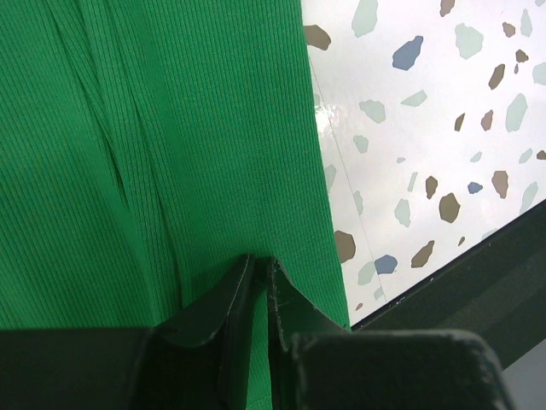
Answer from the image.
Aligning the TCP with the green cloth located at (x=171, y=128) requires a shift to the left.
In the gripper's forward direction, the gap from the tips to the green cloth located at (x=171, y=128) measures 2.5 cm.
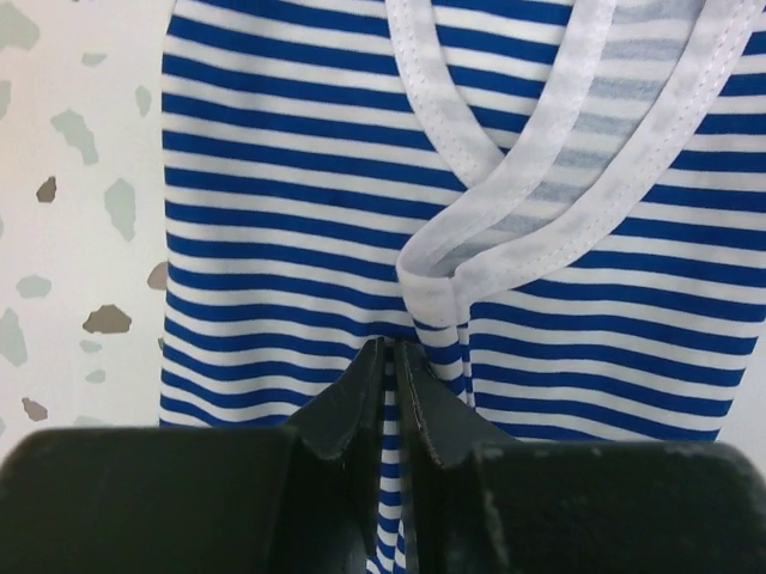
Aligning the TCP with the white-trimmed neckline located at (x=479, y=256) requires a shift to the right.
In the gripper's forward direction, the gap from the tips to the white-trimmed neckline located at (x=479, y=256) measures 1.1 cm.
